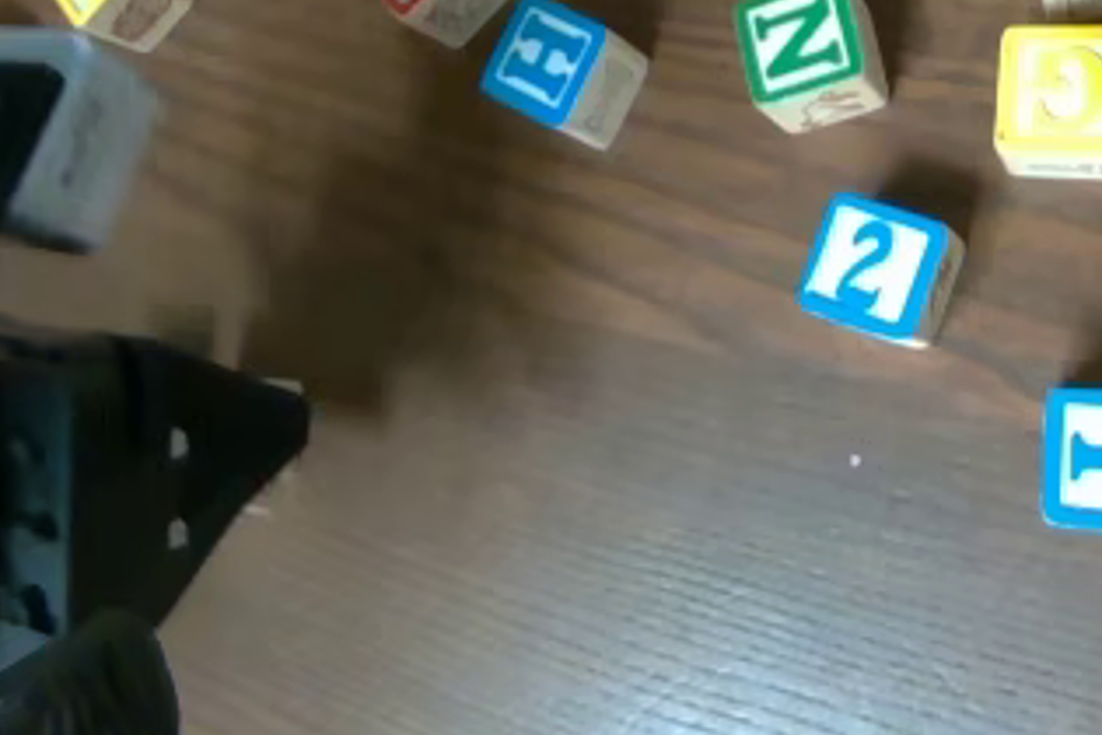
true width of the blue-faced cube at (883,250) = 0.034 m
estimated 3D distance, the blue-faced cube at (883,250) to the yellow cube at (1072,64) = 0.060 m
